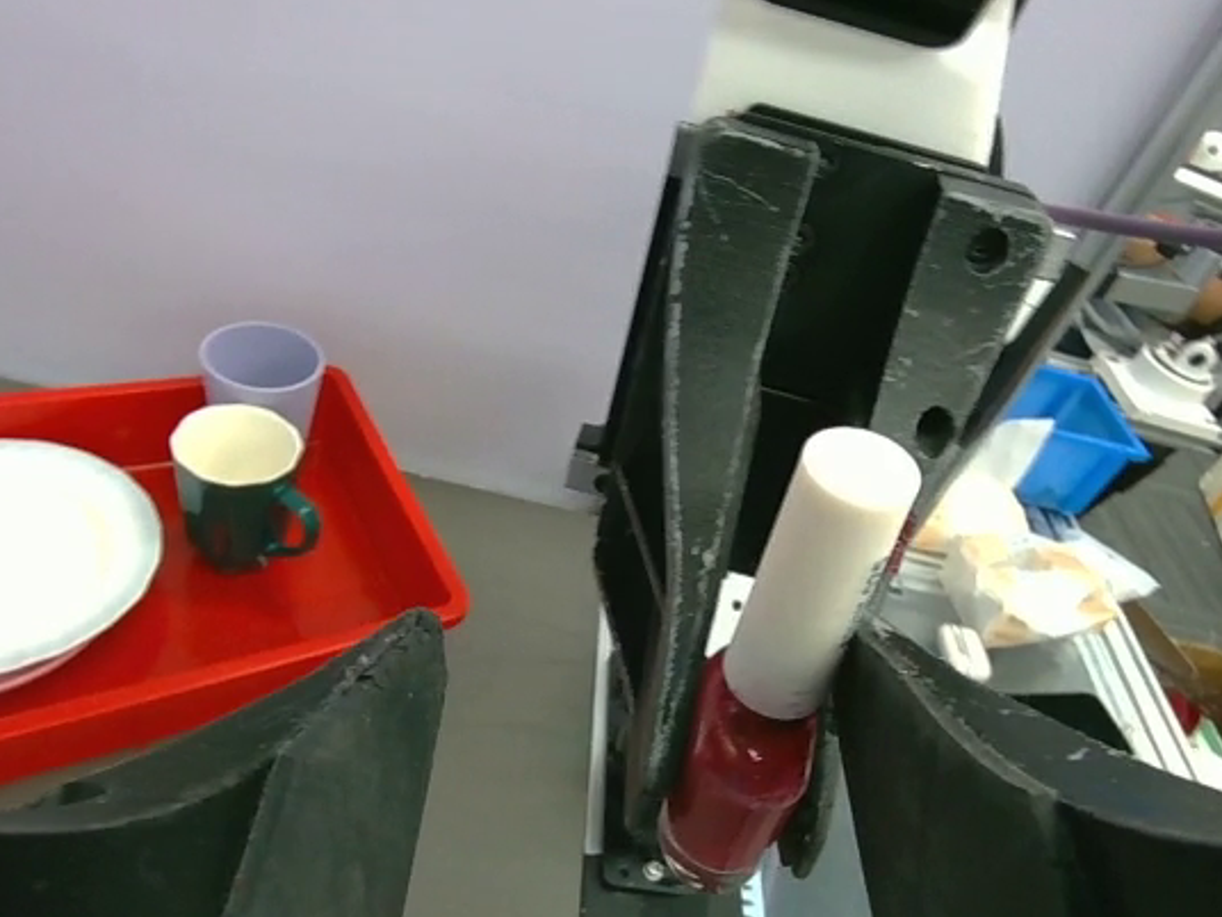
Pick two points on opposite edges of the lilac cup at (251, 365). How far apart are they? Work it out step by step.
Real size ≈ 9.4 cm
Edge pixels: (202, 348), (318, 389)
Apparent size = √((318 − 202)² + (389 − 348)²) = 123 px
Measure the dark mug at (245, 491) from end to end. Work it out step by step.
Real size ≈ 12.4 cm
Edge pixels: (228, 404), (260, 567)
Apparent size = √((260 − 228)² + (567 − 404)²) = 166 px
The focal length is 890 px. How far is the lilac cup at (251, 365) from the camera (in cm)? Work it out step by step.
Depth = focal length × real size ÷ apparent size = 890 × 9.4 ÷ 123 = 68.0 cm
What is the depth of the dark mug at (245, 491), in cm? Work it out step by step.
Depth = focal length × real size ÷ apparent size = 890 × 12.4 ÷ 166 = 66.5 cm
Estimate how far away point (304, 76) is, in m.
0.63
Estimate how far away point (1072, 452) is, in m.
1.00
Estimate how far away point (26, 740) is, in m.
0.49
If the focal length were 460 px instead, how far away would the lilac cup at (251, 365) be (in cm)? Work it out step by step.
Depth = focal length × real size ÷ apparent size = 460 × 9.4 ÷ 123 = 35.2 cm
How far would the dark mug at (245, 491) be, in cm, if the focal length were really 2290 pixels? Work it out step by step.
Depth = focal length × real size ÷ apparent size = 2290 × 12.4 ÷ 166 = 171.1 cm
